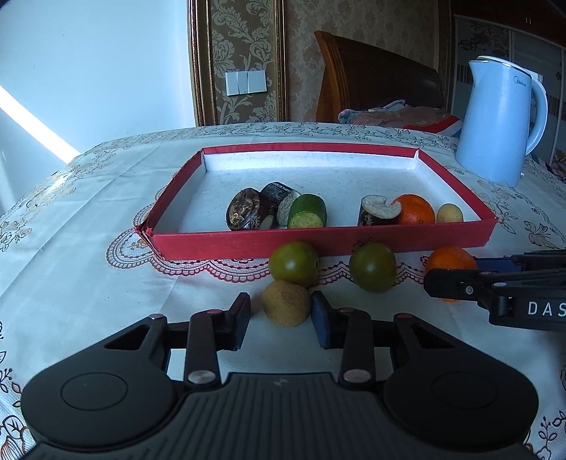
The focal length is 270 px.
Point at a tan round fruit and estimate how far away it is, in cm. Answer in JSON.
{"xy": [286, 300], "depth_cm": 14.3}
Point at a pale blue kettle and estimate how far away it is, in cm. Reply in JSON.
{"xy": [496, 141], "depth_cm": 32.8}
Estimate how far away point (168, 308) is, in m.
0.166
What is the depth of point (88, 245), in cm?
22.5
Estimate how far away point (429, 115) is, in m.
1.374
